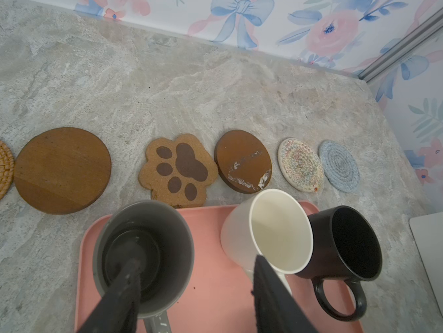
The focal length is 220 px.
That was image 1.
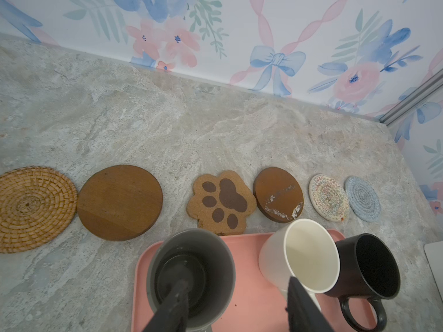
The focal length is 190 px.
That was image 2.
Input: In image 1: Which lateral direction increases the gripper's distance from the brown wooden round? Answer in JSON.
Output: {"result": "right"}
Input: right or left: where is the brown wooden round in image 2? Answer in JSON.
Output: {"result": "left"}
